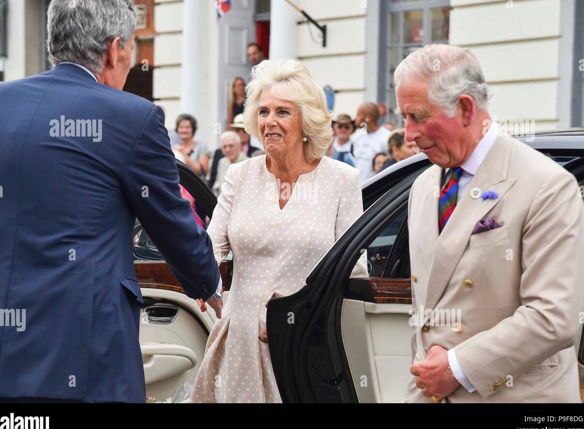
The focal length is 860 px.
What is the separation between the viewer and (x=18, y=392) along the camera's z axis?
2.30m

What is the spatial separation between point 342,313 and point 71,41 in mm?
1340

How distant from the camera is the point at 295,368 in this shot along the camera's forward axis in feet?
10.2

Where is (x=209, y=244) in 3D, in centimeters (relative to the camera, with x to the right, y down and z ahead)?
(-25, 9, 265)

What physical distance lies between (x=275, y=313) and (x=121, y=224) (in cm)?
91

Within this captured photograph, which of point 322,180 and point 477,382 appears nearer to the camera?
point 477,382

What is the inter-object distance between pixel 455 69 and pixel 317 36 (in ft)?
32.2

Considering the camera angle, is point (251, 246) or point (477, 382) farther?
point (251, 246)

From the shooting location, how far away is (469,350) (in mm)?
2213

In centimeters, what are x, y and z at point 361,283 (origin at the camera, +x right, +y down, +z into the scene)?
(25, 25, 310)

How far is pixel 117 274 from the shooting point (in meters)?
2.36

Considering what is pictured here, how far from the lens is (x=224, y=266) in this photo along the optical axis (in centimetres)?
392

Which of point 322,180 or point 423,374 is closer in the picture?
point 423,374

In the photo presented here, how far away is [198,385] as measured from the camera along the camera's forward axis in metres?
3.44

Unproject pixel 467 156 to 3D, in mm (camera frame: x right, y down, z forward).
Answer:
(478, -158, 2348)

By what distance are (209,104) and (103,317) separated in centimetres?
1115

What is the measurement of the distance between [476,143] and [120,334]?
110cm

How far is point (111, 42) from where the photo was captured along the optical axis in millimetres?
2449

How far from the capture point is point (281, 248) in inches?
133

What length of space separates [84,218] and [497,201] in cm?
109
